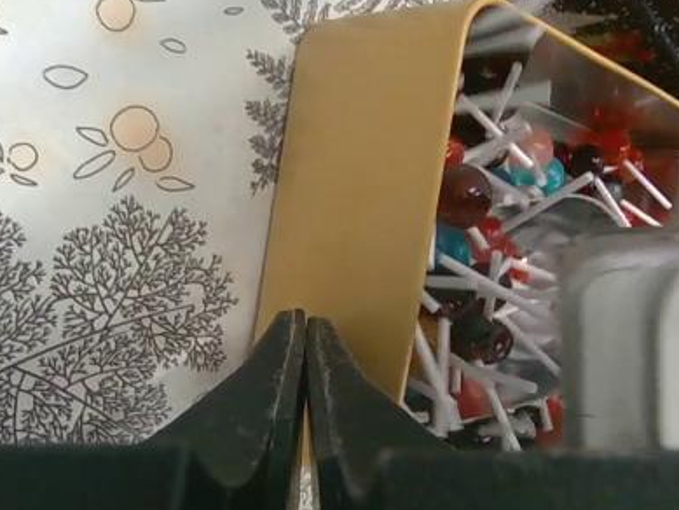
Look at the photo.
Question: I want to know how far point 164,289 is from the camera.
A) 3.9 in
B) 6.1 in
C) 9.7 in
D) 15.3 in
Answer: B)

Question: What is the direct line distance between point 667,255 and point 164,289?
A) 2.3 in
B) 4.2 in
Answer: B)

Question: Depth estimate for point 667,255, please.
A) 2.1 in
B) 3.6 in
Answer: B)

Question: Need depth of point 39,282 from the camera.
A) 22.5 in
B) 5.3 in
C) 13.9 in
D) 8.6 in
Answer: B)

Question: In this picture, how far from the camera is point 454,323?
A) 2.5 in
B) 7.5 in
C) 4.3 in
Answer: B)

